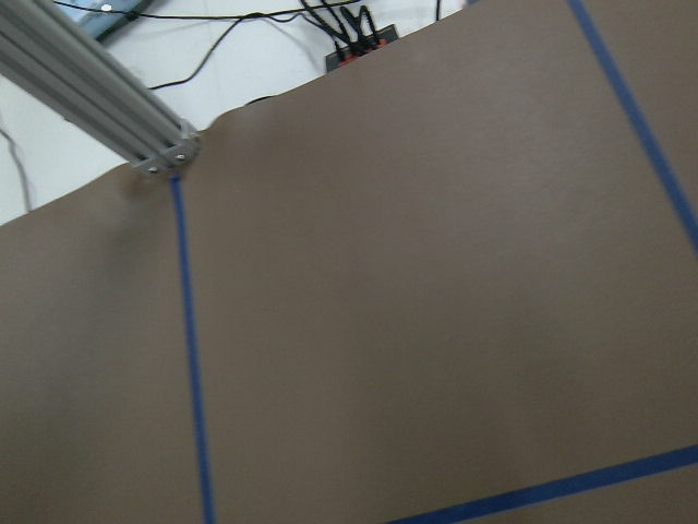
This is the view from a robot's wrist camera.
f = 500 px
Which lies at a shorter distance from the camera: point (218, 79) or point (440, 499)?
point (440, 499)
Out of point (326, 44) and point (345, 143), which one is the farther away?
point (326, 44)
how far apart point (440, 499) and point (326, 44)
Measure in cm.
54.3 centimetres
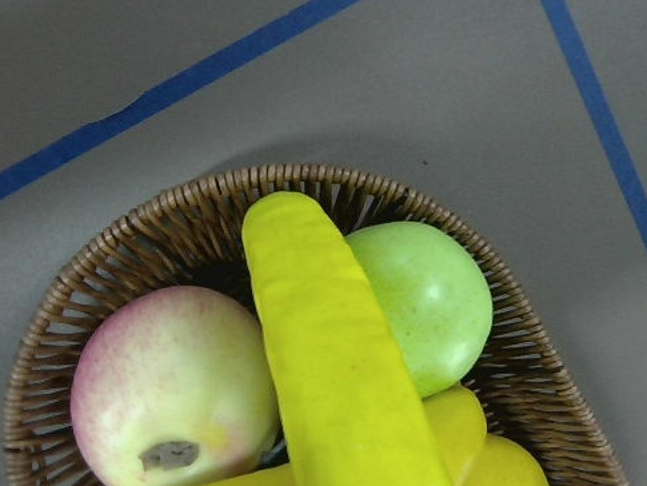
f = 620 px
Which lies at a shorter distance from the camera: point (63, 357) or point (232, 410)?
point (232, 410)
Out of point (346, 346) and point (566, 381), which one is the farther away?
point (566, 381)
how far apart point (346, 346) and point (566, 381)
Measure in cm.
14.3 centimetres
